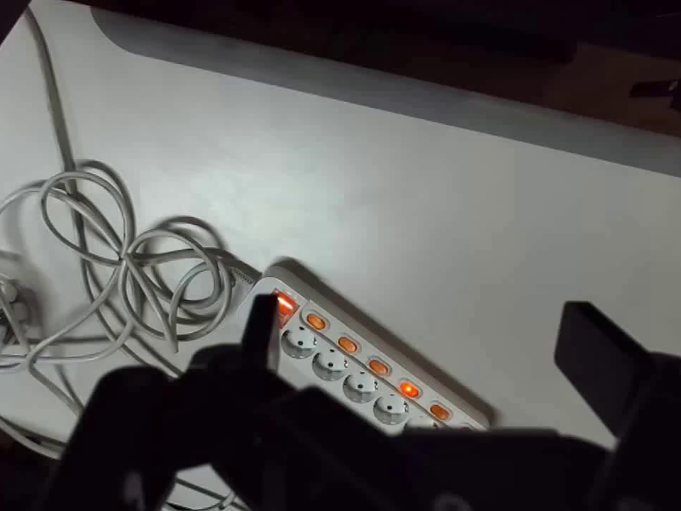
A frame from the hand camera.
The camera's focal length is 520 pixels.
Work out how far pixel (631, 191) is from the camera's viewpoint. 20.3 inches
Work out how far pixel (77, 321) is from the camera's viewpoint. 23.1 inches
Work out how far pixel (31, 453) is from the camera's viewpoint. 27.0 inches
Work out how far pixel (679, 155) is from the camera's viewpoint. 19.8 inches
